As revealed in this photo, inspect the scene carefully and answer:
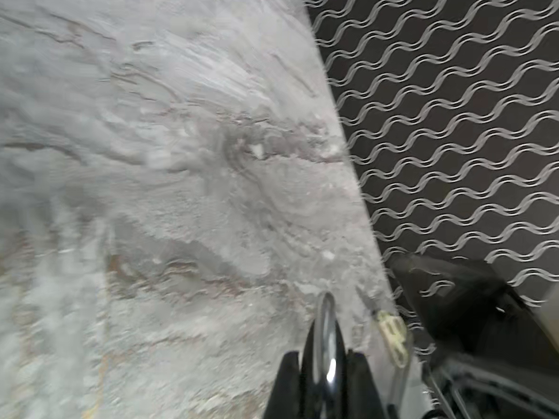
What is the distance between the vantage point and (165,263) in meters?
0.26

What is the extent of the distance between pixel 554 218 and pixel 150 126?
2.027 ft

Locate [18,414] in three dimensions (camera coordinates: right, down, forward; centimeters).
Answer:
(-12.1, 9.1, 17.9)

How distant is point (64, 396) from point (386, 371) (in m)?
0.47

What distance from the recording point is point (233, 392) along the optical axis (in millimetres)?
278

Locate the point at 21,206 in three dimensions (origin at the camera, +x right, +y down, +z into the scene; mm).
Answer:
(-136, -2, 195)

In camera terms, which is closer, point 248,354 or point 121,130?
point 121,130

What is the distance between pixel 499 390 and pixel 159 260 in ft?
0.73

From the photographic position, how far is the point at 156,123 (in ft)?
0.90

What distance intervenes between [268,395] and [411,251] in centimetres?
44.2

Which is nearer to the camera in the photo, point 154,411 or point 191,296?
point 154,411

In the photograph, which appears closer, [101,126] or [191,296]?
[101,126]

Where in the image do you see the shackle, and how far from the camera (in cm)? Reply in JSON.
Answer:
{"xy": [325, 343], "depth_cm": 8.4}

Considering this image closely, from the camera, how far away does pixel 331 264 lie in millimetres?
458

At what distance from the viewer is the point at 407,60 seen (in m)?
0.57

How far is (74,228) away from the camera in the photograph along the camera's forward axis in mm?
213

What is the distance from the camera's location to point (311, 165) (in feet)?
1.56

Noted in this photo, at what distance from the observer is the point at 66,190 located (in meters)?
0.21
